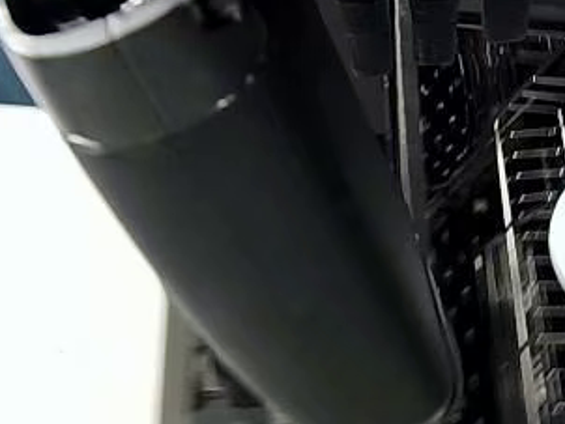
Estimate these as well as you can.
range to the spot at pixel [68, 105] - 2.3 in.
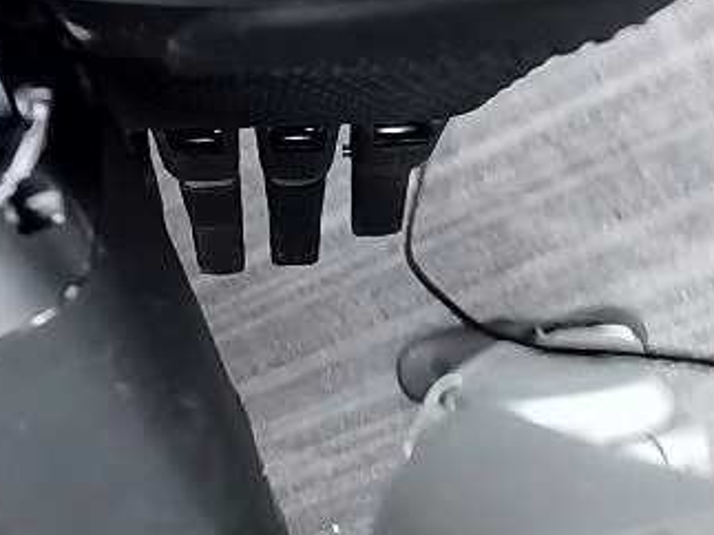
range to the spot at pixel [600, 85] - 23.6 in.
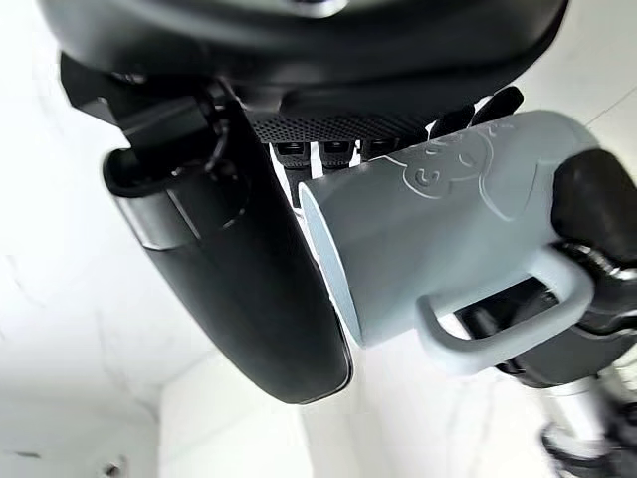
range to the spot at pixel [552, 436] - 8.8 in.
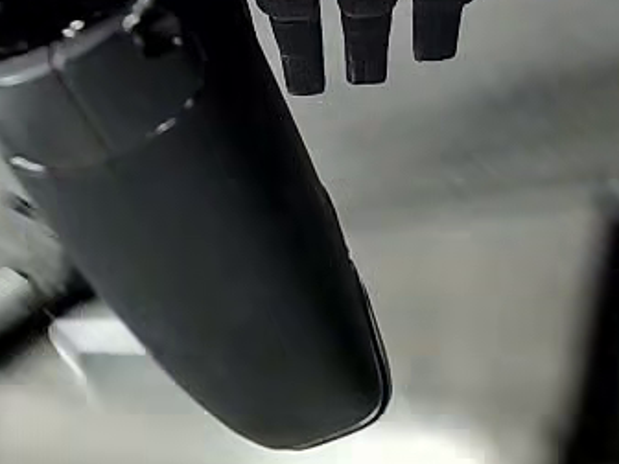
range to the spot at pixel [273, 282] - 3.0 in.
